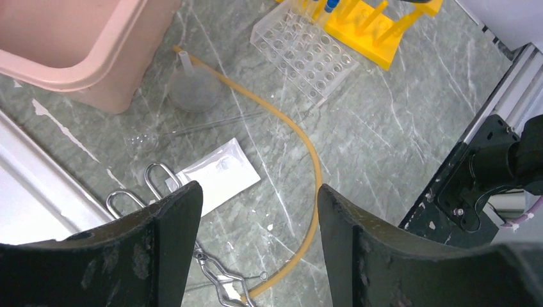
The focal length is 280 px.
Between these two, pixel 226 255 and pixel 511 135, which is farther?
pixel 511 135

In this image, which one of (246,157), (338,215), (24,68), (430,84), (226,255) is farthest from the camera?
(430,84)

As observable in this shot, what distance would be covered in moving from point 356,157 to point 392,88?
0.430ft

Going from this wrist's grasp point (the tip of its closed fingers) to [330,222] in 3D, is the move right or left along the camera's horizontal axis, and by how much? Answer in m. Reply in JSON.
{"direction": "right", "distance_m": 0.031}

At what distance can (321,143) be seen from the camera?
0.38 metres

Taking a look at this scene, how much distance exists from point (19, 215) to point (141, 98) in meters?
0.17

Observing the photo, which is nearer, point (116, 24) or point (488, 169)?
point (116, 24)

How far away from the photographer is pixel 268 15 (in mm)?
371

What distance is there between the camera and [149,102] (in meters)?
0.34

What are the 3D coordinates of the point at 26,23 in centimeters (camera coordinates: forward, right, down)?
(31.8, -28.3, -15.2)

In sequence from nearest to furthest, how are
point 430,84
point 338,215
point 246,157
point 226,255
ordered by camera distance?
1. point 338,215
2. point 226,255
3. point 246,157
4. point 430,84

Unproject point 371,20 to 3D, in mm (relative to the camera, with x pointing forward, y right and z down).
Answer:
(376, 138, -185)

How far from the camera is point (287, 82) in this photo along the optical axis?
384 millimetres

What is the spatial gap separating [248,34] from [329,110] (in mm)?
156

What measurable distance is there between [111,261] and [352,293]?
0.07 metres

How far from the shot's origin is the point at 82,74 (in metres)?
0.19

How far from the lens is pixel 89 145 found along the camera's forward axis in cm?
31.2

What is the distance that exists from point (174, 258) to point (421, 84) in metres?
0.46

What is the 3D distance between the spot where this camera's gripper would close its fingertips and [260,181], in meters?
0.20

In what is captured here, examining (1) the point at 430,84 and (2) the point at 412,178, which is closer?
(2) the point at 412,178

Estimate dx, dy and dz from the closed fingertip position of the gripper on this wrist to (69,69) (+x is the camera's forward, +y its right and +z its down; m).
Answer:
(0.038, -0.132, -0.076)

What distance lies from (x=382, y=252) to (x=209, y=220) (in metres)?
0.29

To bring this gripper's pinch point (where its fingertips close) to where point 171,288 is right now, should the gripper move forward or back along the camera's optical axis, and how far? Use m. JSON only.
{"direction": "back", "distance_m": 0.047}

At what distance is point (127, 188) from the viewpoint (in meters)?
0.31

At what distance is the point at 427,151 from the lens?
0.42 meters

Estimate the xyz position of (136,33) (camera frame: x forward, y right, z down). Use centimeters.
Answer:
(24.9, -12.2, -11.1)

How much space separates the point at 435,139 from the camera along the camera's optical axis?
424 millimetres
